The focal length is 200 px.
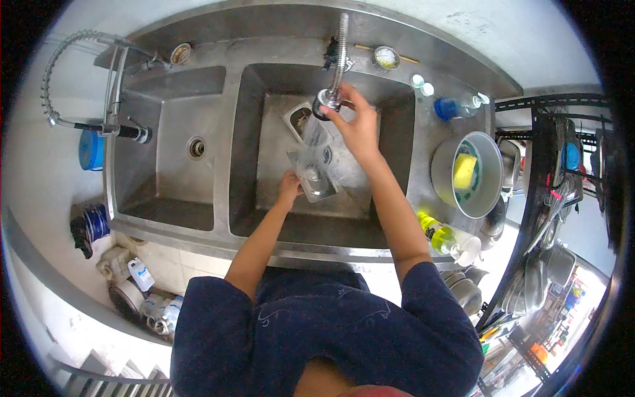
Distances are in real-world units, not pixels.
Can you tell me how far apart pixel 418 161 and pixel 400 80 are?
0.249 meters

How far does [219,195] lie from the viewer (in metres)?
0.535

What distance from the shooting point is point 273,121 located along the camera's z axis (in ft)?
2.570

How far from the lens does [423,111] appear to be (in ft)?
1.617

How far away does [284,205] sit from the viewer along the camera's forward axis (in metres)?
0.523

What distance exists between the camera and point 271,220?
1.547 feet

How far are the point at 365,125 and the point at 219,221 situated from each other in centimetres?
47.1

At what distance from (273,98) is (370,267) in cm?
72.3

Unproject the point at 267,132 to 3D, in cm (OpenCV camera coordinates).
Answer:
(-18.5, -29.4, 81.7)

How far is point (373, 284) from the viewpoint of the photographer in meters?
0.567

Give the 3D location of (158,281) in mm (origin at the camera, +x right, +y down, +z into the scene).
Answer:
(-1593, 829, 1565)

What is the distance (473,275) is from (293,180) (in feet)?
3.408

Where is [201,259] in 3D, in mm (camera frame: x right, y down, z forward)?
(-924, 484, 1486)

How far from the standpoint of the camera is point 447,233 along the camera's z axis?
44.9 cm

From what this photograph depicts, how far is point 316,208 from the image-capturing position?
873 millimetres

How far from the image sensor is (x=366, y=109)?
0.921 ft
